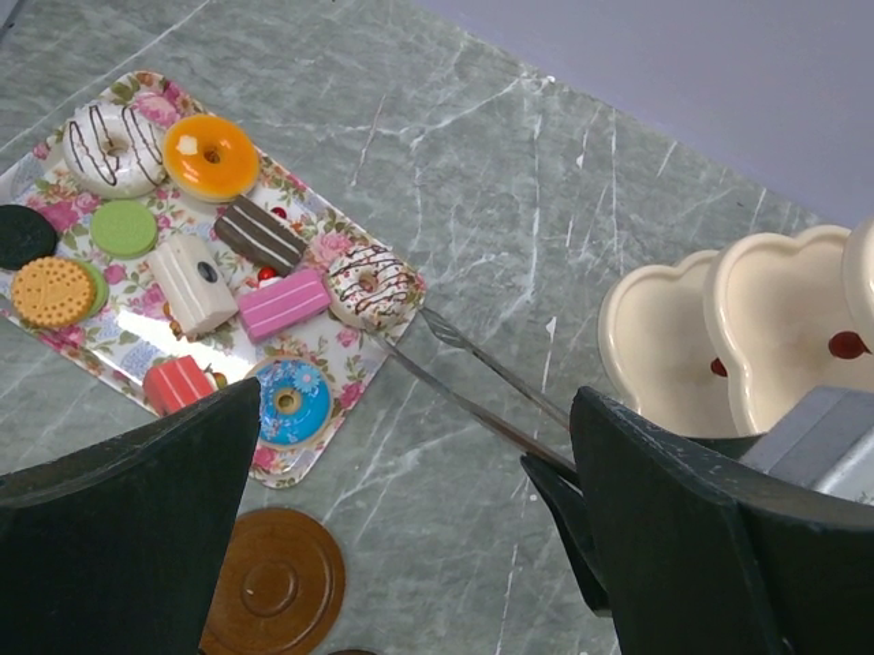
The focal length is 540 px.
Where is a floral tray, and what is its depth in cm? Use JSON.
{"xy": [129, 337], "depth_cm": 38.8}
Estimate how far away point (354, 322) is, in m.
0.43
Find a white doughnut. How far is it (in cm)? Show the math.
Position in the image: (111, 143)
Endpoints: (110, 104), (117, 198)
Size in the image = sqrt((117 - 110)^2 + (198 - 104)^2) = 94 px
Real size ≈ 6.9 cm
Depth = focal length * real size / size in the image = 540 * 6.9 / 94 = 39.6 cm
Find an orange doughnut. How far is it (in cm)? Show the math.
Position in the image: (210, 157)
Endpoints: (164, 158), (258, 158)
Size in the image = 258 - 164 = 94 px
Real size ≈ 6.8 cm
Depth = focal length * real size / size in the image = 540 * 6.8 / 94 = 39.1 cm
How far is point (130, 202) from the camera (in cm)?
39.8
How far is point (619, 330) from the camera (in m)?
0.54
